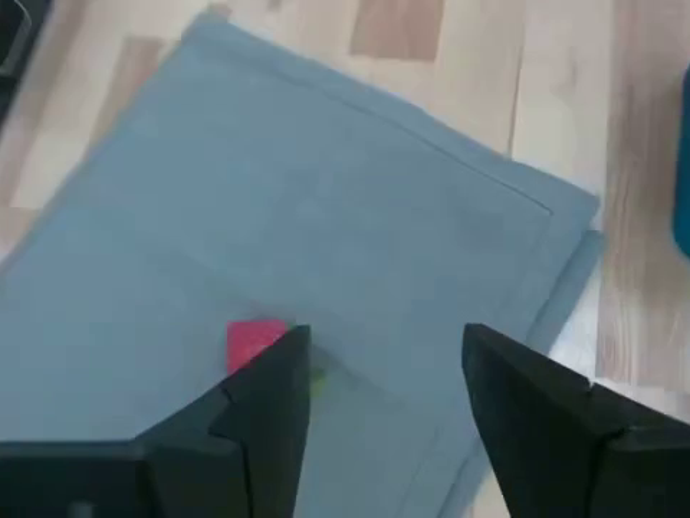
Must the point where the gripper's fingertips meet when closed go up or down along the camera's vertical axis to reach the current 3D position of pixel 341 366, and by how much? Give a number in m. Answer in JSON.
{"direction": "down", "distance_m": 0.028}

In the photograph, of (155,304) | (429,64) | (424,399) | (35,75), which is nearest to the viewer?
(424,399)

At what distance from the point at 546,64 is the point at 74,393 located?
0.282 metres

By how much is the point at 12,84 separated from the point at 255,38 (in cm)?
14.0

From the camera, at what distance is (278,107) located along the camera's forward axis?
0.797 ft

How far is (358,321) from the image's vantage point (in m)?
0.209

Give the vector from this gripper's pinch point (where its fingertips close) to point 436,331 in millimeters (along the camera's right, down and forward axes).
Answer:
(30, 13, 95)

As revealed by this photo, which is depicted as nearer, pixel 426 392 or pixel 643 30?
pixel 426 392

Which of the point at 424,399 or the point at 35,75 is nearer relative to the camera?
the point at 424,399

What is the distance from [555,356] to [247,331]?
0.437 feet

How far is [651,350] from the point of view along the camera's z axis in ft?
0.649

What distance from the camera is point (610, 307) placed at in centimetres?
20.4

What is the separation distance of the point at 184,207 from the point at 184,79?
76 millimetres

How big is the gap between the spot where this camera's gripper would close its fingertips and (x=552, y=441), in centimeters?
4.6

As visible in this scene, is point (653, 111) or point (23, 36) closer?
point (653, 111)

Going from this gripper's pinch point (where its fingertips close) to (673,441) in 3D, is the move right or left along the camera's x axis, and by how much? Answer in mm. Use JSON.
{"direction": "right", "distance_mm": 30}

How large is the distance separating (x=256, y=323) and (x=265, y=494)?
0.141 metres

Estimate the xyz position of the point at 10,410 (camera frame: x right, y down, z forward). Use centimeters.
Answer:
(-15.6, 7.1, 21.3)

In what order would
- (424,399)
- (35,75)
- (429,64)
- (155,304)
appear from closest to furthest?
1. (424,399)
2. (155,304)
3. (429,64)
4. (35,75)

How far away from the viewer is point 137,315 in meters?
0.220

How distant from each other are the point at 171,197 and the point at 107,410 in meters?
0.105

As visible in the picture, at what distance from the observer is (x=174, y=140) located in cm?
24.4

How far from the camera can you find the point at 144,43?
26.6 centimetres

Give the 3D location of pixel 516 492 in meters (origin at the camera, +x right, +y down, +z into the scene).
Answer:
(0.030, 0.041, 0.080)

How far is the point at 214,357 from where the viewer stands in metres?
0.211

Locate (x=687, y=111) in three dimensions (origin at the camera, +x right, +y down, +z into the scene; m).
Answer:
(0.161, -0.069, 0.217)

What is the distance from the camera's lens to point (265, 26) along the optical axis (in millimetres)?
261
